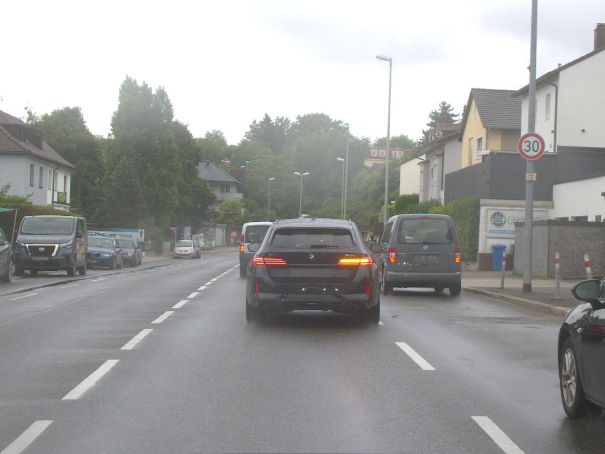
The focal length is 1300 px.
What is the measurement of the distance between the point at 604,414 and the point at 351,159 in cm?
873

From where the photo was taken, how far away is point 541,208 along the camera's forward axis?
175 ft

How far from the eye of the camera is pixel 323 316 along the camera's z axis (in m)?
17.1

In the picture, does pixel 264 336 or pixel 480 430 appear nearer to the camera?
pixel 480 430

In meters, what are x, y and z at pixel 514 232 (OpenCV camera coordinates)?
(8.72, 0.24, 53.41)

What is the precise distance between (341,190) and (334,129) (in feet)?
2.67

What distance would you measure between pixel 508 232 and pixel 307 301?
37125mm

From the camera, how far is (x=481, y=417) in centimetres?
972

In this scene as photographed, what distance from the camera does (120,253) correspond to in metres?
55.8

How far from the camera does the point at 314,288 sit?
664 inches

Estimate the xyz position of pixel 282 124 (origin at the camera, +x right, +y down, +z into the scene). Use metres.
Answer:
(-0.26, -1.35, 17.18)

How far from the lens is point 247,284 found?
56.4ft

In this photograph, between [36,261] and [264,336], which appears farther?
[36,261]

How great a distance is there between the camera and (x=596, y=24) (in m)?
27.7

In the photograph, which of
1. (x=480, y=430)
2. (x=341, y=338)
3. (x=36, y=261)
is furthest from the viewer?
(x=36, y=261)

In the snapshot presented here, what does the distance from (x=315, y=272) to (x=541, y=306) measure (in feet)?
27.2

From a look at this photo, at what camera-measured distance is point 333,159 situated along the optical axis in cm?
1706

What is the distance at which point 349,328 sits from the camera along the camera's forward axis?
1727 cm

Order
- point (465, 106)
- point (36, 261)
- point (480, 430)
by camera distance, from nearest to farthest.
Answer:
point (480, 430) → point (465, 106) → point (36, 261)

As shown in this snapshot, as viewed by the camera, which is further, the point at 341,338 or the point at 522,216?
the point at 522,216

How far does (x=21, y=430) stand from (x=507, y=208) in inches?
1803

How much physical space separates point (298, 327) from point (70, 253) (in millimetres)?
23931

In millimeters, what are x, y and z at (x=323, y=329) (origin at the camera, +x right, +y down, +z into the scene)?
(287, 1359, 17268)
